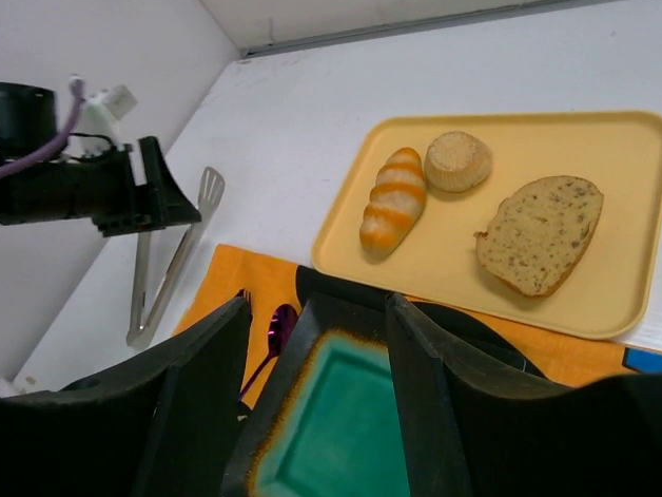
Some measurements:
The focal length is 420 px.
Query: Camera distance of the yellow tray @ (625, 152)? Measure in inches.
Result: 14.1 inches
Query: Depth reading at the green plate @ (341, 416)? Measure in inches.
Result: 13.9 inches
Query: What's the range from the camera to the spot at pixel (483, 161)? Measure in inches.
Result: 15.6 inches
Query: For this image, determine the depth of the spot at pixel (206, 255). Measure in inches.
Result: 22.3 inches
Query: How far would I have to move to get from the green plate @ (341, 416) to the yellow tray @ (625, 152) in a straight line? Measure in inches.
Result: 13.2 inches
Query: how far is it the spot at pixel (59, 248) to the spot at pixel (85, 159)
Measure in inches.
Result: 13.3 inches
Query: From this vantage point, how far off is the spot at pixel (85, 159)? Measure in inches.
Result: 16.4 inches
